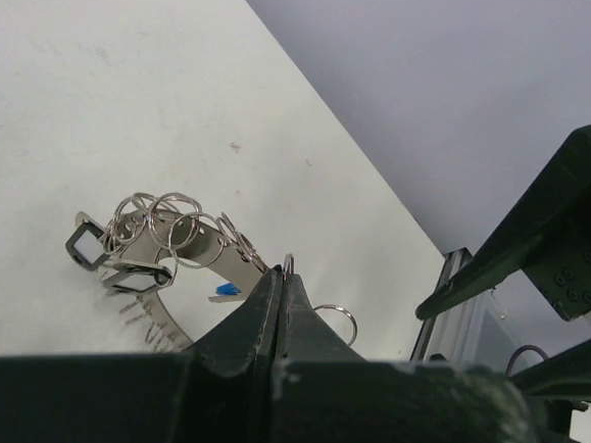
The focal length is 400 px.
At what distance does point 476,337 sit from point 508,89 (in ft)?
1.086

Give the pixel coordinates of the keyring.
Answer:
[161, 240]

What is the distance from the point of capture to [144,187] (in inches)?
13.38

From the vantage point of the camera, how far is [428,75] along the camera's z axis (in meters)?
0.517

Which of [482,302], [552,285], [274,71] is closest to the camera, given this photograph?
[552,285]

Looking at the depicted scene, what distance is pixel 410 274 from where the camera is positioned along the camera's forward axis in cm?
53.5

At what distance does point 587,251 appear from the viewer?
0.655 ft

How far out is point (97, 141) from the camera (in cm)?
32.8

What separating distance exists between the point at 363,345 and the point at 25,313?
0.317 meters

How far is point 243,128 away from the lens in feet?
1.428

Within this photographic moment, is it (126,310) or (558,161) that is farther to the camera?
(126,310)

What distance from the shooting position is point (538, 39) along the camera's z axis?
441 mm

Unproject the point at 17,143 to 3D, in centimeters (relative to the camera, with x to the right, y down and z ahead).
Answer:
(-20.1, -5.7, 29.0)

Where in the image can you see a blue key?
(228, 289)

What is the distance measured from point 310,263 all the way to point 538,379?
0.268 m

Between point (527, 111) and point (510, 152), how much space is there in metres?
0.056

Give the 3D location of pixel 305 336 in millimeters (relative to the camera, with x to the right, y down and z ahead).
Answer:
(2, 25, 86)

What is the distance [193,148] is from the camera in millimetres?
385

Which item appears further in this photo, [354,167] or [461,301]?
[354,167]
